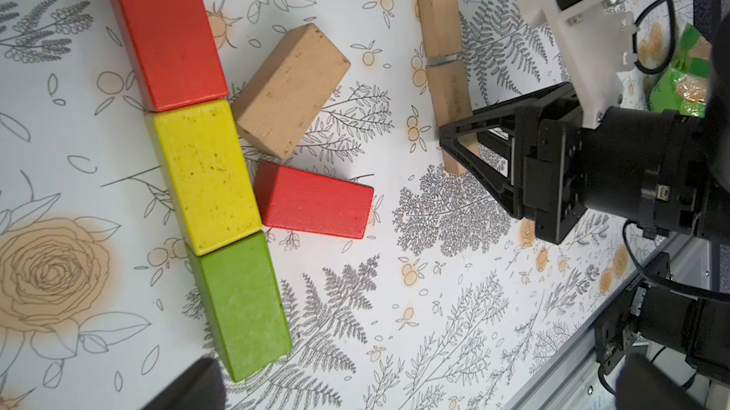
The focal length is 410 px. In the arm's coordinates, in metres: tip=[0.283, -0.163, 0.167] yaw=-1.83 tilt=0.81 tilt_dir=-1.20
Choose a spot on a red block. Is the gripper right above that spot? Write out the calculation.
Red block: pixel (162, 26)
Going straight down, the gripper lands at: (246, 258)
Error right in the picture ≈ -0.032 m
Error up in the picture ≈ 0.094 m
Picture right, in the arm's axes = (cos(yaw), sin(yaw)) = (cos(-1.83), sin(-1.83)) = (-0.256, -0.967)
Picture up, in the arm's axes = (-sin(yaw), cos(yaw)) = (0.967, -0.256)
Move = error right × picture right + error up × picture up = -0.032 × (-0.256, -0.967) + 0.094 × (0.967, -0.256) = (0.099, 0.007) m
New position = tip + move = (0.283, -0.163) + (0.099, 0.007) = (0.382, -0.156) m
Length of the move = √(0.099² + 0.007²) = 0.099 m
Lined up (within 0.02 m)? 0.099 ≥ 0.02, so no
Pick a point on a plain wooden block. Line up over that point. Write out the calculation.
Plain wooden block: pixel (289, 90)
Going straight down, the gripper lands at: (246, 258)
Error right in the picture ≈ 0.020 m
Error up in the picture ≈ 0.074 m
Picture right, in the arm's axes = (cos(yaw), sin(yaw)) = (cos(-1.83), sin(-1.83)) = (-0.256, -0.967)
Picture up, in the arm's axes = (-sin(yaw), cos(yaw)) = (0.967, -0.256)
Move = error right × picture right + error up × picture up = 0.020 × (-0.256, -0.967) + 0.074 × (0.967, -0.256) = (0.066, -0.038) m
New position = tip + move = (0.283, -0.163) + (0.066, -0.038) = (0.349, -0.201) m
Length of the move = √(0.066² + (-0.038)²) = 0.076 m
Lined up already (within 0.02 m)? 0.076 ≥ 0.02, so no
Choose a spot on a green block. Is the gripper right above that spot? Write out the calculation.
Green block: pixel (240, 303)
Going straight down, the gripper lands at: (246, 258)
Error right in the picture ≈ -0.003 m
Error up in the picture ≈ -0.019 m
Picture right, in the arm's axes = (cos(yaw), sin(yaw)) = (cos(-1.83), sin(-1.83)) = (-0.256, -0.967)
Picture up, in the arm's axes = (-sin(yaw), cos(yaw)) = (0.967, -0.256)
Move = error right × picture right + error up × picture up = -0.003 × (-0.256, -0.967) + (-0.019) × (0.967, -0.256) = (-0.018, 0.008) m
New position = tip + move = (0.283, -0.163) + (-0.018, 0.008) = (0.265, -0.155) m
Length of the move = √((-0.018)² + 0.008²) = 0.01970 m
Lined up (within 0.02 m)? 0.01970 < 0.02, so yes
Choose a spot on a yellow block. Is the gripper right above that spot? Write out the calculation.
Yellow block: pixel (205, 174)
Going straight down, the gripper lands at: (246, 258)
Error right in the picture ≈ -0.017 m
Error up in the picture ≈ 0.038 m
Picture right, in the arm's axes = (cos(yaw), sin(yaw)) = (cos(-1.83), sin(-1.83)) = (-0.256, -0.967)
Picture up, in the arm's axes = (-sin(yaw), cos(yaw)) = (0.967, -0.256)
Move = error right × picture right + error up × picture up = -0.017 × (-0.256, -0.967) + 0.038 × (0.967, -0.256) = (0.041, 0.007) m
New position = tip + move = (0.283, -0.163) + (0.041, 0.007) = (0.324, -0.156) m
Length of the move = √(0.041² + 0.007²) = 0.042 m
Lined up (within 0.02 m)? 0.042 ≥ 0.02, so no
